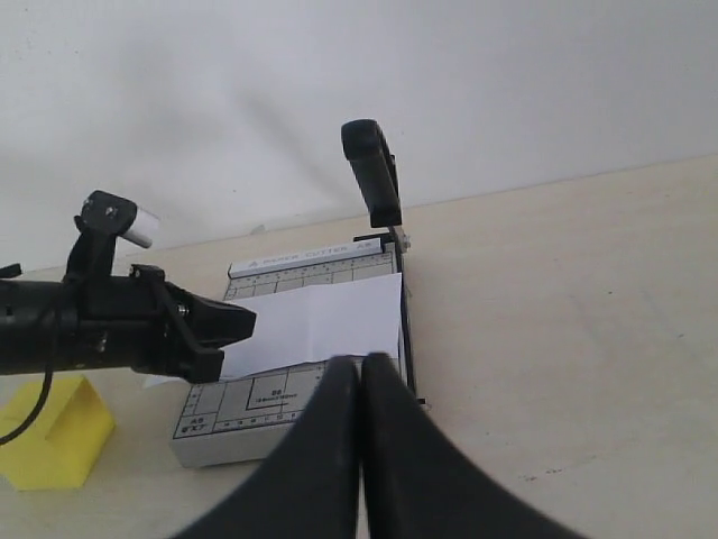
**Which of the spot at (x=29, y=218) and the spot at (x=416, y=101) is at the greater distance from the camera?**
It's the spot at (x=29, y=218).

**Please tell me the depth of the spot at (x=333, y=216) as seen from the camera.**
That's 27.9 inches.

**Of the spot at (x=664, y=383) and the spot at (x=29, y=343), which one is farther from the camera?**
The spot at (x=664, y=383) lies farther out.

